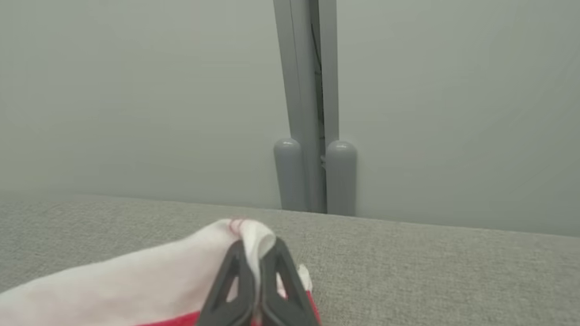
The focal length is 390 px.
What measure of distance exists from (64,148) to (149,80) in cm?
24.9

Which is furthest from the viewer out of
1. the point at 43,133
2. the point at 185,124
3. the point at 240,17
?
the point at 43,133

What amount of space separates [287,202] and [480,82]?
277 mm

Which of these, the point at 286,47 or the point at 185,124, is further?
the point at 185,124

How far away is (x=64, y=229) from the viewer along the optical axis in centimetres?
23.9

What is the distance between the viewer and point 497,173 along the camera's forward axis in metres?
0.482

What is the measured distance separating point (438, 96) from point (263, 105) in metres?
0.205

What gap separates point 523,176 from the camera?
47.4 cm

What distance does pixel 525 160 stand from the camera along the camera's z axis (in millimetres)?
464

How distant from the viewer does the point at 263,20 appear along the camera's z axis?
456 mm

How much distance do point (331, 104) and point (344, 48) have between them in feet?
0.222

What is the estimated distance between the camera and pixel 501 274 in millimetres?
170

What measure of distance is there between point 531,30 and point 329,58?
7.50 inches

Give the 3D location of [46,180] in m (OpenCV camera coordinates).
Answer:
(-0.473, 0.032, 0.715)

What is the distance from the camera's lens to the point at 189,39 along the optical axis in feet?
1.605

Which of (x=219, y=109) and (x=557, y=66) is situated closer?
(x=557, y=66)

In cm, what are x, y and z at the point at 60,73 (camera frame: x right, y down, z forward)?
(-34.1, -13.4, 56.6)

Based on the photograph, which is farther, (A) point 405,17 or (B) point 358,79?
(B) point 358,79

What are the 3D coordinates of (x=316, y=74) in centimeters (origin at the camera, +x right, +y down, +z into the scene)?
(3.0, -10.4, 48.7)

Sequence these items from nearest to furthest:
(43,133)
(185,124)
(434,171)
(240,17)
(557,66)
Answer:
(557,66) → (240,17) → (434,171) → (185,124) → (43,133)

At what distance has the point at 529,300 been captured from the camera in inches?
6.09

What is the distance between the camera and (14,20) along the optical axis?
0.535 meters

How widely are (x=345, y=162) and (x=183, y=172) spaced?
258 mm
